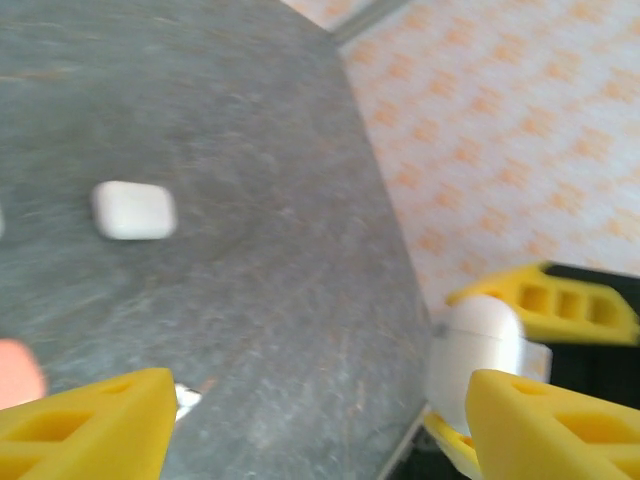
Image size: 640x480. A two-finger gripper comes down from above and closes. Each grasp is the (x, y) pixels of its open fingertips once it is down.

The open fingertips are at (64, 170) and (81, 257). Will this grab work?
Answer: No

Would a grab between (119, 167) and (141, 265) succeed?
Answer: Yes

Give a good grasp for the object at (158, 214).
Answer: [[123, 177], [138, 254]]

